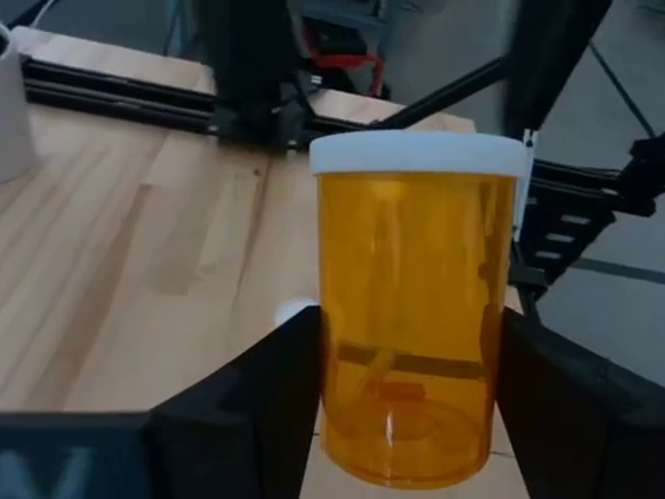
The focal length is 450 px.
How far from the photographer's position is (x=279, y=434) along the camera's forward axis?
0.224ft

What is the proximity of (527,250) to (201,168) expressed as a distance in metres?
0.54

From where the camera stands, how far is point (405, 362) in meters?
0.09

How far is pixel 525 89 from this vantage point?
54.0 cm

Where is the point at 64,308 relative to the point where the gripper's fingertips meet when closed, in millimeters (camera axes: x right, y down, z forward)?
(-271, 36, 334)

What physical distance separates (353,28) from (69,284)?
7.103 feet

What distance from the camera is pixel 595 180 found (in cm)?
70.6

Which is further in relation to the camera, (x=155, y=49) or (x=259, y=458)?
(x=155, y=49)

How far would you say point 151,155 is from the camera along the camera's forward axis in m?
0.60

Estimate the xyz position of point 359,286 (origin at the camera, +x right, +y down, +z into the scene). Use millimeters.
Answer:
(6, 7, 90)

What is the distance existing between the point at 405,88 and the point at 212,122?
2.12 metres

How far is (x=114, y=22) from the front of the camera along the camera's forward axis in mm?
2508

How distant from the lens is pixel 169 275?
0.48 metres

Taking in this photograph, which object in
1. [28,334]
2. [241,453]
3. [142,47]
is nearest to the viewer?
[241,453]

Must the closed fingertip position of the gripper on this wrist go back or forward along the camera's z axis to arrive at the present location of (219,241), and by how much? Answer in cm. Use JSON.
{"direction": "forward", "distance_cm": 41.7}

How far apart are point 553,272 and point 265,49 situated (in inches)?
24.21

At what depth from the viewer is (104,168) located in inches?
22.59

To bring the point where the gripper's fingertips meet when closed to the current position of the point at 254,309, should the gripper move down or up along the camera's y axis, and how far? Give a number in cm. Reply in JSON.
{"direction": "down", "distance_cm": 4.2}

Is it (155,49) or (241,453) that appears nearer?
(241,453)

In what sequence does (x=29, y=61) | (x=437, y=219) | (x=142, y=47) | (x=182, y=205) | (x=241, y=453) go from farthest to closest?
(x=142, y=47) → (x=29, y=61) → (x=182, y=205) → (x=437, y=219) → (x=241, y=453)

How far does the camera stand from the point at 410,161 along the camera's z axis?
3.14 inches

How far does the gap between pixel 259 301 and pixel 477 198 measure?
41.5 cm

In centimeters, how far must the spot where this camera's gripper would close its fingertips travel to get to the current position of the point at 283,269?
41.2

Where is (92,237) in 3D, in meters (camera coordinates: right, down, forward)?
(-0.256, -0.012, 0.500)

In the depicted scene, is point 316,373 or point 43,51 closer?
point 316,373

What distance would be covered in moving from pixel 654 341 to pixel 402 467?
6.332ft

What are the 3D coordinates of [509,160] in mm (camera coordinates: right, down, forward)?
(34, -17, 84)
